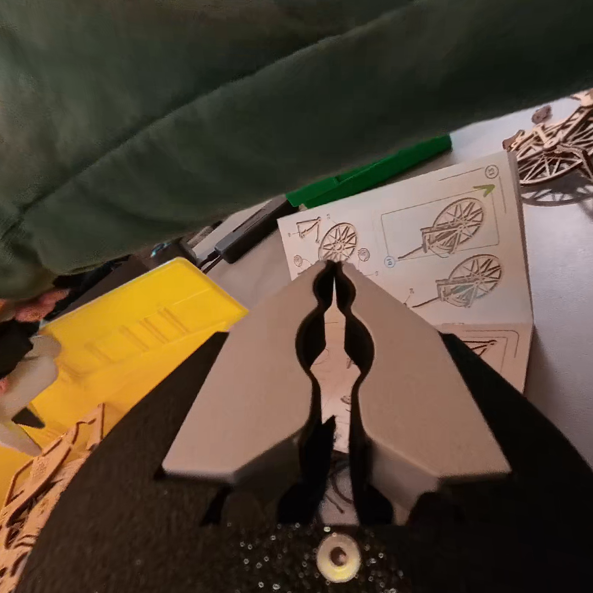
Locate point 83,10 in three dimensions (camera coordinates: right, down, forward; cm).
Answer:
(-6.3, -8.5, 11.9)

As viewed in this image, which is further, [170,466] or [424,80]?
[424,80]

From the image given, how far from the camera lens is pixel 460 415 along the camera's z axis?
0.233ft

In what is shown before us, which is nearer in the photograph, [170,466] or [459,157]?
[170,466]

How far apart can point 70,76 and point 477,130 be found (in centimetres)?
39.7

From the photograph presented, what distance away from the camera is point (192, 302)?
26.4cm

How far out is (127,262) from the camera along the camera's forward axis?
0.622 meters

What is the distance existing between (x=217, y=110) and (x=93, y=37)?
0.140 feet

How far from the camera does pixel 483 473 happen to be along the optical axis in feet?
0.199

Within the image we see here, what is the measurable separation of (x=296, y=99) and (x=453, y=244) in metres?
0.127

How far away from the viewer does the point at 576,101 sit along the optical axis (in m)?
0.317

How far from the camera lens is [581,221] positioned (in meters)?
0.209

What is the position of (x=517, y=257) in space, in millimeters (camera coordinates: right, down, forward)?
(111, -19, 174)

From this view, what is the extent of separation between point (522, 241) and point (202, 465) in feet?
0.577

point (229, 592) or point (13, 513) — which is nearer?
point (229, 592)

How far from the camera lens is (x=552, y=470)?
5.9 centimetres

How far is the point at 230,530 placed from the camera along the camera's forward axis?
0.053 metres
